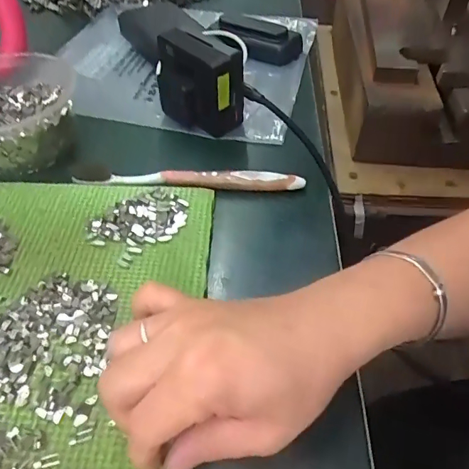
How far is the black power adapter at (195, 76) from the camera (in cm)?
38.3
